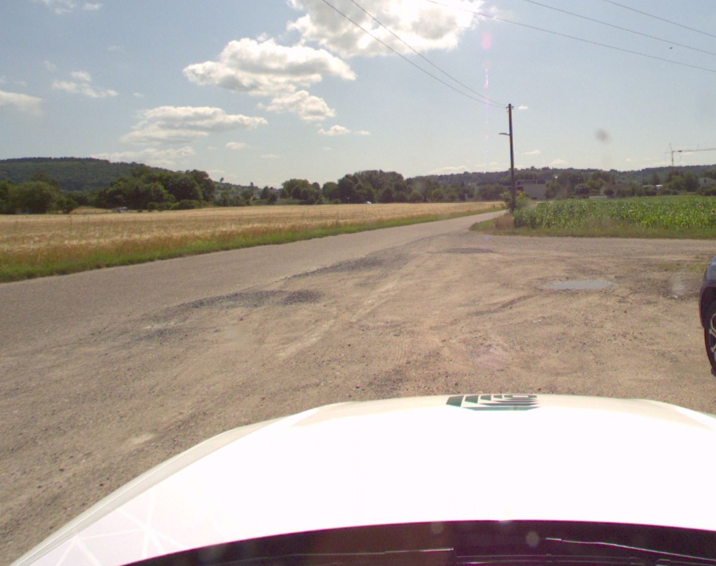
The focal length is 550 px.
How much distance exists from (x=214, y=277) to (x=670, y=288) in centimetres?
865

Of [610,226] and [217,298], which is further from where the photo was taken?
[610,226]

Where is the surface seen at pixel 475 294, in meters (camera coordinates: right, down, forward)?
(1.93, 0.20, 8.89)

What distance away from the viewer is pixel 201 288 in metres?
10.8

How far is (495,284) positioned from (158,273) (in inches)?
286

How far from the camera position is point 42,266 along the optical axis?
13476 mm

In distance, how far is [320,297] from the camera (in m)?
9.33

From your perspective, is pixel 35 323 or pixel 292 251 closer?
pixel 35 323

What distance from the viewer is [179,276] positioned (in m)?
12.5

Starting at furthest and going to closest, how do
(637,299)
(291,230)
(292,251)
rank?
1. (291,230)
2. (292,251)
3. (637,299)

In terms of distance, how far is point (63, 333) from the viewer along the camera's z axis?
7.70 meters

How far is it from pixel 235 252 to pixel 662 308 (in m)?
13.2

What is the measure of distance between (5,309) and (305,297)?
408 cm

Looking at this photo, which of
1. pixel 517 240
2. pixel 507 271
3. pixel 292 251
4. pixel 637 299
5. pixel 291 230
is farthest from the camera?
pixel 291 230

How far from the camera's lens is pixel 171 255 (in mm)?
16270

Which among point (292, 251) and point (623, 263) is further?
point (292, 251)

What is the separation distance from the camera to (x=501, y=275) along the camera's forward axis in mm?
10697

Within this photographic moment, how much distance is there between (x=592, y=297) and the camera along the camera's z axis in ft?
26.3

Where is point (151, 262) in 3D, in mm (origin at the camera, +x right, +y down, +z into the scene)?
(-4924, -626, 15455)

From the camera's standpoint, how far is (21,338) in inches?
295

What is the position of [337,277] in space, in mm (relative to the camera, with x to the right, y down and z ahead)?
(-292, -132, 11325)

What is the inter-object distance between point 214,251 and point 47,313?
8.88 metres

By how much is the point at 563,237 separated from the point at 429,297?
11.4 meters
